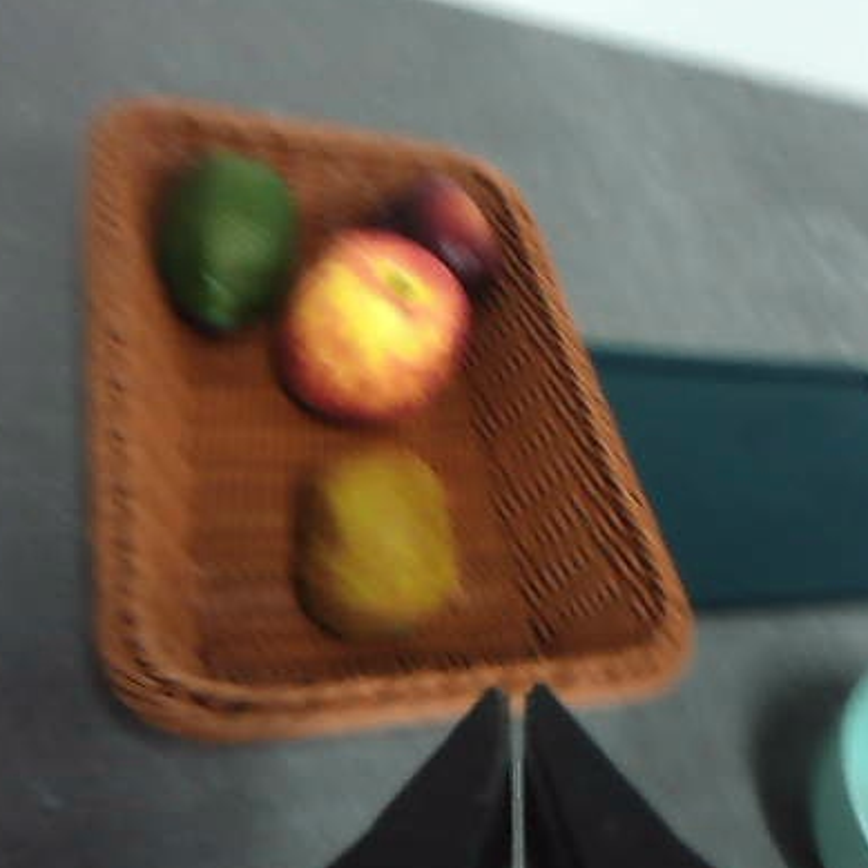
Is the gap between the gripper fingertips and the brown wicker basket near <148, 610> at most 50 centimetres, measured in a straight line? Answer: Yes
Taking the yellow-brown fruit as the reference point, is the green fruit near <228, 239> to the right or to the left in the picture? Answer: Left
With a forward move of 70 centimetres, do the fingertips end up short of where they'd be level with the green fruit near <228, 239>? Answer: No
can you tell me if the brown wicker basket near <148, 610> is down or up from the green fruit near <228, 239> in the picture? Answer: Down
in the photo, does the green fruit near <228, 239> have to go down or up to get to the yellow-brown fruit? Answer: Down
